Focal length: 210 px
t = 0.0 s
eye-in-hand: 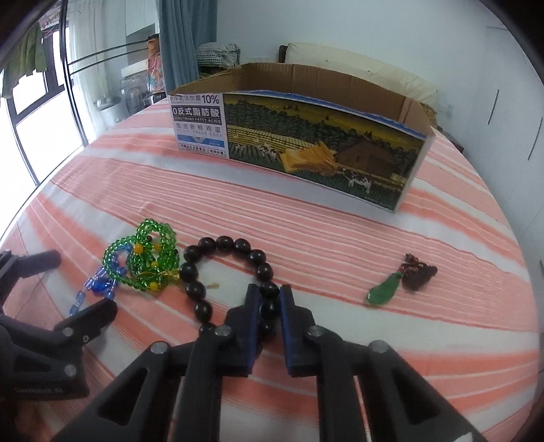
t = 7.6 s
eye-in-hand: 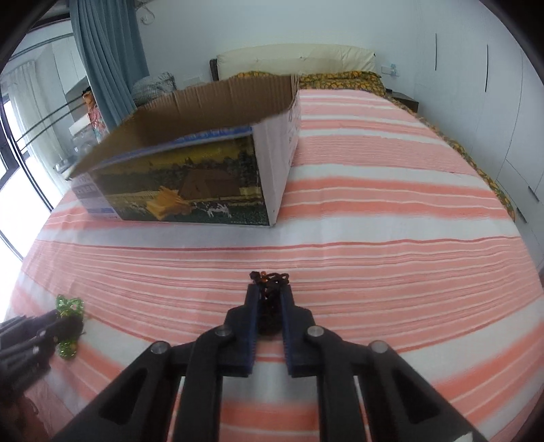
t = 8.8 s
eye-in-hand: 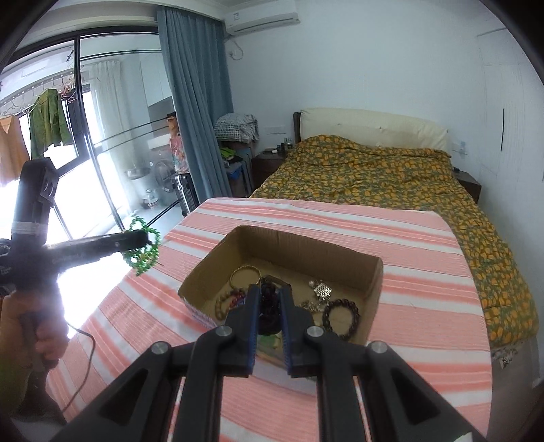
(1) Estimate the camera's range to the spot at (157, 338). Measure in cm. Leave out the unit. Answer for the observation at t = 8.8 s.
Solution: 32.7
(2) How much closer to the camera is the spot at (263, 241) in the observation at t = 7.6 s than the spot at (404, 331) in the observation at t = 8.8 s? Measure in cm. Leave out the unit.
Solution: 10.9
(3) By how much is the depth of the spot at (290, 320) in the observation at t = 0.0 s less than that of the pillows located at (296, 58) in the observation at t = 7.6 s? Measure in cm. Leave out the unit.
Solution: 140.6
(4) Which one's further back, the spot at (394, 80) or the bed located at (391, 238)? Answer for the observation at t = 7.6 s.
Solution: spot at (394, 80)
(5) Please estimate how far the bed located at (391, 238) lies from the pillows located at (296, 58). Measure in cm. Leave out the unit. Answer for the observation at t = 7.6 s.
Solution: 221.2
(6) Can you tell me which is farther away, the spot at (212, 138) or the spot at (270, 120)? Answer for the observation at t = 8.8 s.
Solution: spot at (270, 120)
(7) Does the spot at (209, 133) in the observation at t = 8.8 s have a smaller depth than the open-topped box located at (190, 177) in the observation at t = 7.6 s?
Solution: No.
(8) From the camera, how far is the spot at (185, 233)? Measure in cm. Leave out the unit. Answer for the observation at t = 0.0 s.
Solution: 15.8
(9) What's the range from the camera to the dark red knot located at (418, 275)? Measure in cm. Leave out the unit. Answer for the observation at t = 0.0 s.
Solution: 12.8
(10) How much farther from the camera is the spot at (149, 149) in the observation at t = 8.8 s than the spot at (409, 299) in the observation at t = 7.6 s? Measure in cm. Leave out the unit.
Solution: 228.4
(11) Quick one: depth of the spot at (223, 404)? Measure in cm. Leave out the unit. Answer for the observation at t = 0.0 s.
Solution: 8.3
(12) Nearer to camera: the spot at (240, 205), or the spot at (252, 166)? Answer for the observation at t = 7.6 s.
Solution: spot at (252, 166)
